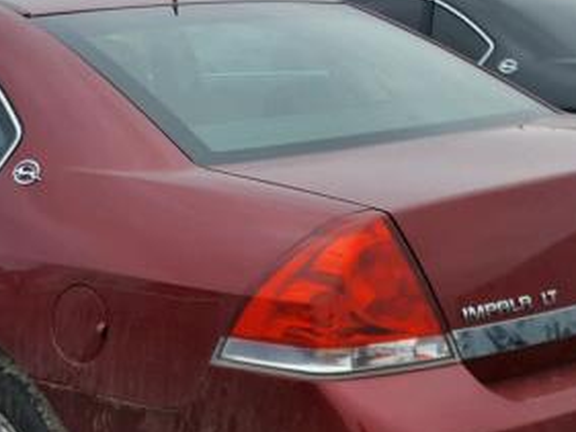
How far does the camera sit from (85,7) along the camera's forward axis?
3.58 metres

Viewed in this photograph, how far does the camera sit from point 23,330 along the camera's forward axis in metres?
2.94

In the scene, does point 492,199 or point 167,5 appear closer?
point 492,199

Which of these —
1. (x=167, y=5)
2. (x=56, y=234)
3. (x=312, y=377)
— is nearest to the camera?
(x=312, y=377)

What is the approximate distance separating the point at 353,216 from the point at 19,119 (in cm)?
100

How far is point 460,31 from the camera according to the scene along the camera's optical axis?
6.05 m

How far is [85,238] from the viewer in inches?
113

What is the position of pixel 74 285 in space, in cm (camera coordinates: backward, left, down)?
(-284, 46, 15)

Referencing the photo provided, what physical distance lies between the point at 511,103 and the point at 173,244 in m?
1.37

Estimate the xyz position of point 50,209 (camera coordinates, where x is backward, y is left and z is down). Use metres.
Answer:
(-2.97, 0.54, -0.01)

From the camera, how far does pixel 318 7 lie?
4.03 m

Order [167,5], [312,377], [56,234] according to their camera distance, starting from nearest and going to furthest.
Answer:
[312,377]
[56,234]
[167,5]

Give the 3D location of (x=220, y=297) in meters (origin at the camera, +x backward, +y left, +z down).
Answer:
(-2.59, 0.13, 0.16)

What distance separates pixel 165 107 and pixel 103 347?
0.65 m

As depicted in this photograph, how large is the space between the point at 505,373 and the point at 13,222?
1.17 meters

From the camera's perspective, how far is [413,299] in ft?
8.28

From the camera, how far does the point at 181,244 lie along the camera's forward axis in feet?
8.86

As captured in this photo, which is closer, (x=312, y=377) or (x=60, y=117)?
(x=312, y=377)

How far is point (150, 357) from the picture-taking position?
2.68m

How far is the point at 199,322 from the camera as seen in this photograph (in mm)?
2606

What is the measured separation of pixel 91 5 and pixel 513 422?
1.73 m

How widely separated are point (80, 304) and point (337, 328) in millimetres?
640

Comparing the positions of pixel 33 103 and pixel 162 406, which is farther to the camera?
pixel 33 103
